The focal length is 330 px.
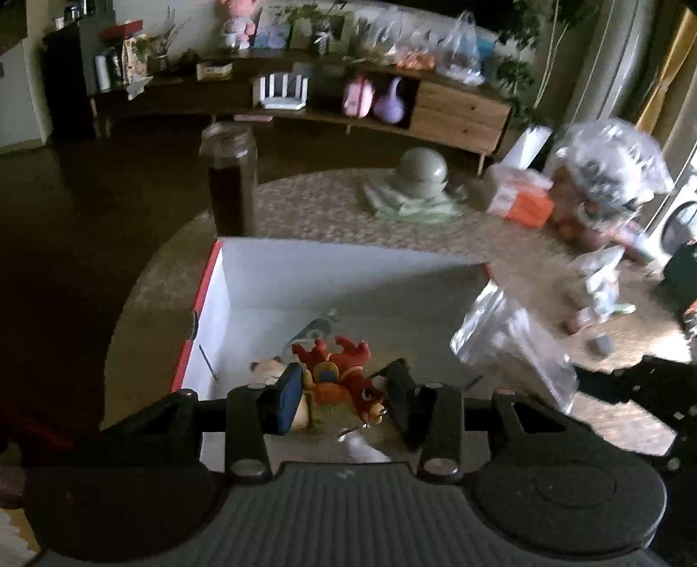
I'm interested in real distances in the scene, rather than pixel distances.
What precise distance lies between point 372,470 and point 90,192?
191.9cm

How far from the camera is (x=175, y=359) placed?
0.327 meters

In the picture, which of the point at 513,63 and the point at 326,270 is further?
the point at 513,63

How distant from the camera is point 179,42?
144.0cm

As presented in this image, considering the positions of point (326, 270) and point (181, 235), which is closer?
point (326, 270)

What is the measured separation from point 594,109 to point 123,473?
208.2cm

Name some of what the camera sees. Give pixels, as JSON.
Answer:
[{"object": "tall glass jar", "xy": [229, 179]}]

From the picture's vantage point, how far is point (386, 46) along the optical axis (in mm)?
1313

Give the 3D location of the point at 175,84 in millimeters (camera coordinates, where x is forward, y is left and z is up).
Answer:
(1427, 971, 1136)

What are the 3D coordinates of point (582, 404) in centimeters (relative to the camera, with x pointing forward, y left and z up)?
(34.5, -32.2, -16.3)

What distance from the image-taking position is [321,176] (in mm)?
589

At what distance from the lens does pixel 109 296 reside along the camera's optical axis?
0.962 metres

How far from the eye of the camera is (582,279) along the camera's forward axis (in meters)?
0.518

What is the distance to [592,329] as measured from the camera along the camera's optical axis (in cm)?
43.7

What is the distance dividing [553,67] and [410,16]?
0.836m

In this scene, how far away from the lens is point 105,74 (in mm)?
1321

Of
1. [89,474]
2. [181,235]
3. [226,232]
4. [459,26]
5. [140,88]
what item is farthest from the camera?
[140,88]

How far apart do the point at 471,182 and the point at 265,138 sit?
1.388 m
